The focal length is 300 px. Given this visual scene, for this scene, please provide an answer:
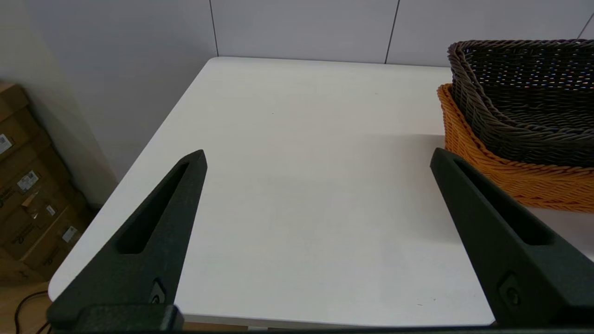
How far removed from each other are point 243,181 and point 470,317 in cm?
29.0

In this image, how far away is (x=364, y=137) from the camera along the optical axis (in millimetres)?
481

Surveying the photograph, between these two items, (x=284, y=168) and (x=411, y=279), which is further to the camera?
(x=284, y=168)

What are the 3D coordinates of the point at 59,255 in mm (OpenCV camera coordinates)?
(-850, 296, 1038)

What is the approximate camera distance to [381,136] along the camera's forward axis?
48.5cm

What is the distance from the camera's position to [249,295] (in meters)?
0.28

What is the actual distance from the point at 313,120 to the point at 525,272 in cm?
45.3

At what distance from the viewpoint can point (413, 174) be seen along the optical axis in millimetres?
421

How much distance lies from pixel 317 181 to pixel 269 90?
10.26 inches

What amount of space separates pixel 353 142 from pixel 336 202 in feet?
0.44

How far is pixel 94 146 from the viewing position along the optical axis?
0.91 metres

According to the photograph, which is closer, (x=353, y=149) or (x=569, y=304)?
(x=569, y=304)

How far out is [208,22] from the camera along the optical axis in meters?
0.64

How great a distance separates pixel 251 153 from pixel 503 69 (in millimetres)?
405

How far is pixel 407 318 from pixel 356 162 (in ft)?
0.73

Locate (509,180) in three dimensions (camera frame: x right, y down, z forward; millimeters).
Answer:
(230, 11, 327)

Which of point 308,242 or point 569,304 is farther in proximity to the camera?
point 308,242

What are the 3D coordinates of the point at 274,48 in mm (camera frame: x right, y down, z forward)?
(-63, -279, 679)

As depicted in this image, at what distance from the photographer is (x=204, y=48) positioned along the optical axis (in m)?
0.68

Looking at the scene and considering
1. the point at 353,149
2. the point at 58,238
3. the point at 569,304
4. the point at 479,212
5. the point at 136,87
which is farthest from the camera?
the point at 58,238

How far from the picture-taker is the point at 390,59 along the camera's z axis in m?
0.69

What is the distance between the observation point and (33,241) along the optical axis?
3.068 ft

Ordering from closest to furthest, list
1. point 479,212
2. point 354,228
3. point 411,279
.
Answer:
point 479,212 → point 411,279 → point 354,228
